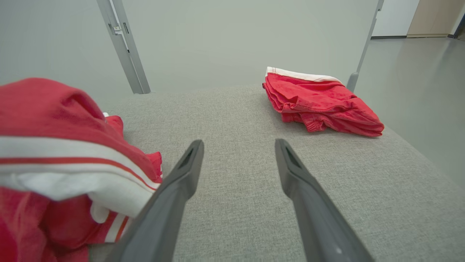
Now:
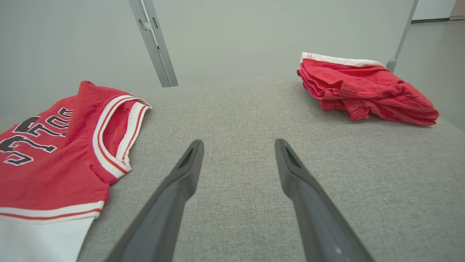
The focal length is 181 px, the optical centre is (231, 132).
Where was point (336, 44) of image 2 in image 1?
[304, 58]
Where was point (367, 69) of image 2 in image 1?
[325, 84]
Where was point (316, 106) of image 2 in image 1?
[278, 117]
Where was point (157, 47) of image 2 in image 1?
[128, 50]
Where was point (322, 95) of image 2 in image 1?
[281, 109]
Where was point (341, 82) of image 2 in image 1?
[297, 97]
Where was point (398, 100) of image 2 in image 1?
[348, 114]
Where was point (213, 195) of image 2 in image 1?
hidden
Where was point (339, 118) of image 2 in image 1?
[298, 130]
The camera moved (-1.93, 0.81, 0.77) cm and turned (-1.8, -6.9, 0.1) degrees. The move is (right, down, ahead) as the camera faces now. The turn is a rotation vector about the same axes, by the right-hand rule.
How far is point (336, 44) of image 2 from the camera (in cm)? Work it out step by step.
In image 1: (304, 58)
Lens distortion: small
Without the rotation = (304, 58) rotated by (1.8, 6.9, -0.1) degrees = (332, 46)
Disparity in x = 332 - 336 = -4 px, too small to triangulate
Depth by eye ≈ 71.5 cm
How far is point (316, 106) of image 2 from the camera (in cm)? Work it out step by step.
In image 1: (278, 117)
Lens distortion: small
Without the rotation = (278, 117) rotated by (1.8, 6.9, -0.1) degrees = (302, 110)
Disparity in x = 302 - 316 = -14 px
Pixels from centre = 302 - 231 = 71 px
Depth = (focal length × move right - pixels from centre × move ahead) / disparity = (181 × (-1.93) - 71 × 0.77) / (-14) = (-349.33 - 54.67) / (-14) = -404 / (-14) = 28.9 cm
